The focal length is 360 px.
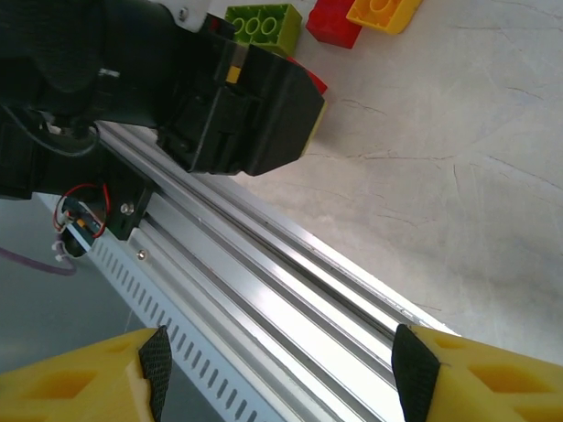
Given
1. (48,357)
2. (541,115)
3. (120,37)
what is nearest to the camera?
(120,37)

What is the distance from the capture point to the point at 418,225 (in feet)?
0.708

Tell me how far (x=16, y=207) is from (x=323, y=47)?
50.1 centimetres

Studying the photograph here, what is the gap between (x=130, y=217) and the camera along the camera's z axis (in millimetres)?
350

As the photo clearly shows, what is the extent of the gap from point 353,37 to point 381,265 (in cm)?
15.5

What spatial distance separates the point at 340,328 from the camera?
0.236m

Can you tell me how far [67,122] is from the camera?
145mm

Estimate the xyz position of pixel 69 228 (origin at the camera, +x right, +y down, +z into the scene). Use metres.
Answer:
(-0.246, 0.020, 0.409)

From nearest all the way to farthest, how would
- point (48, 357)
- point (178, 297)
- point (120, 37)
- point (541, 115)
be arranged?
point (120, 37)
point (541, 115)
point (178, 297)
point (48, 357)

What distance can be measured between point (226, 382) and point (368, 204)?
17.5 cm

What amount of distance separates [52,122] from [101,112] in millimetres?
19

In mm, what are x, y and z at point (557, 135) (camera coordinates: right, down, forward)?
(141, -38, 184)

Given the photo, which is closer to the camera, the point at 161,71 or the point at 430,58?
the point at 161,71

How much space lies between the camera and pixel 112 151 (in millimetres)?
380

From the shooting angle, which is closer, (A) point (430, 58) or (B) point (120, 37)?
(B) point (120, 37)

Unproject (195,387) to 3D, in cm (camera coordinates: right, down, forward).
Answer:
(-7.1, 14.6, 29.5)

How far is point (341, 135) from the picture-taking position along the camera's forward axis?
24.9 cm

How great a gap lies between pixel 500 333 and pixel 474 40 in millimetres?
165

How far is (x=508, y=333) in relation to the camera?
0.612 feet

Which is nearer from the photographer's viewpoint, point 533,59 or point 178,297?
point 533,59

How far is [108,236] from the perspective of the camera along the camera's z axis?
1.247 feet

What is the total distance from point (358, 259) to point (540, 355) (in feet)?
0.340

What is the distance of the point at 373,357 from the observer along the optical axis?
22.3cm
